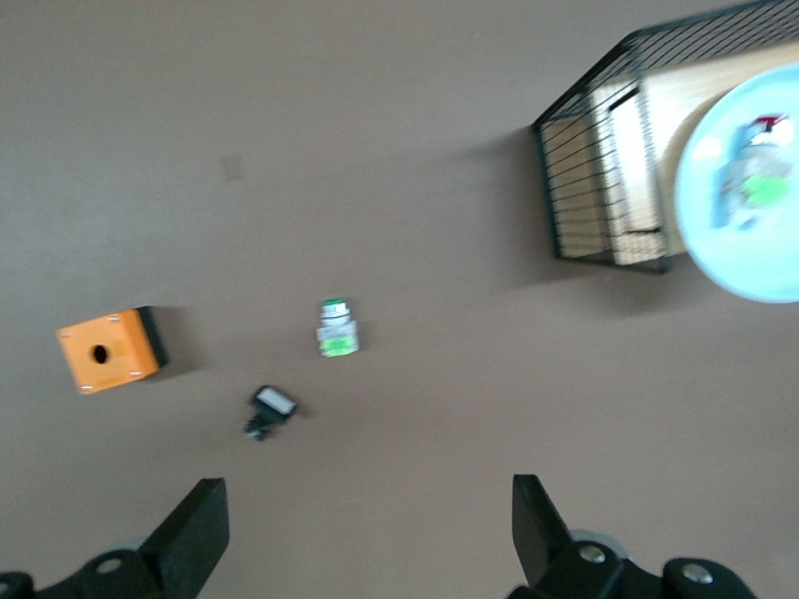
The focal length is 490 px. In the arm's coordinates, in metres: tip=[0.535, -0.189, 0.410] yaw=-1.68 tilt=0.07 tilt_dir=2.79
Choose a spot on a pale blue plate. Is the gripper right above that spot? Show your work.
Pale blue plate: at (753, 262)
Spot straight below the gripper: (400, 304)
Gap right in the picture: about 0.299 m
Gap up in the picture: about 0.055 m
Picture right, in the arm's axes = (cos(yaw), sin(yaw)) = (cos(-1.68), sin(-1.68)) = (-0.109, -0.994)
Picture up, in the arm's axes = (-sin(yaw), cos(yaw)) = (0.994, -0.109)
Move = gap right * picture right + gap up * picture up = 0.299 * (-0.109, -0.994) + 0.055 * (0.994, -0.109) = (0.022, -0.303) m
Target = tip + move = (0.535, -0.189) + (0.022, -0.303) = (0.557, -0.492) m
Distance to move = sqrt(0.022^2 + (-0.303)^2) = 0.304 m
Lined up (within 0.02 m)? 0.304 >= 0.02, so no
